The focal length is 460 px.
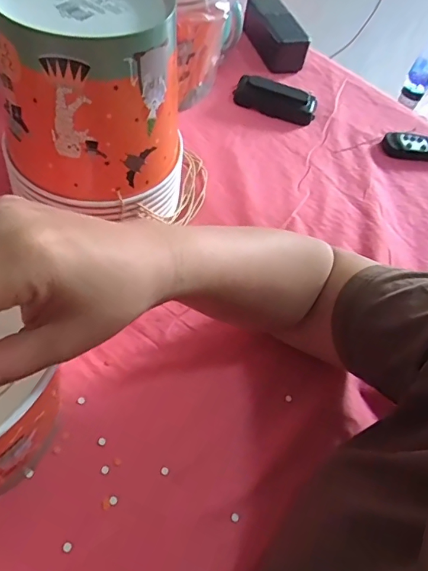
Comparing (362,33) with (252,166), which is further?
(362,33)

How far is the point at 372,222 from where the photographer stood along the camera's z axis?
0.505 meters

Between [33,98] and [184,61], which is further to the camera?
[184,61]

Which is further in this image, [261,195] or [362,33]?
[362,33]

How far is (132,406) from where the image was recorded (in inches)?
14.31

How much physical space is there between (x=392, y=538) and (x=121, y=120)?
0.310 m

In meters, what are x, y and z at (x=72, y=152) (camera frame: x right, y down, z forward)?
(-0.107, -0.101, 0.346)

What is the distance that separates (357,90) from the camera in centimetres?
67.0

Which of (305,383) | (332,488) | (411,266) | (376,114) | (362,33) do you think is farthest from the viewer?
(362,33)

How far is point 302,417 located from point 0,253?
28.6 cm

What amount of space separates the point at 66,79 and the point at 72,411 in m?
0.239

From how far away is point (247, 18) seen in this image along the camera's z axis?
66.0cm

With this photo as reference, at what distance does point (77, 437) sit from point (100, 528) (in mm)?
63

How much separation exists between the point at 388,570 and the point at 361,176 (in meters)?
0.428

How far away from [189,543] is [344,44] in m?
1.474

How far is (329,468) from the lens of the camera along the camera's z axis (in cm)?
31.4

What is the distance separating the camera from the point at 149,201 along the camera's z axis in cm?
40.8

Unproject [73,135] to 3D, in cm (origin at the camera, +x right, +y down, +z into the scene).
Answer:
(-10.3, -11.0, 33.6)

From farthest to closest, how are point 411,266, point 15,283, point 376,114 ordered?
point 376,114 > point 411,266 > point 15,283

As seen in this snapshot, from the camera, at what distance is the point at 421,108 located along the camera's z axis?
93.16 inches

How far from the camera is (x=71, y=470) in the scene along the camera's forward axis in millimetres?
334

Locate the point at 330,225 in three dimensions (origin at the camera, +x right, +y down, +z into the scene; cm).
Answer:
(12.5, -6.4, 49.7)

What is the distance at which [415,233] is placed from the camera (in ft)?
1.720
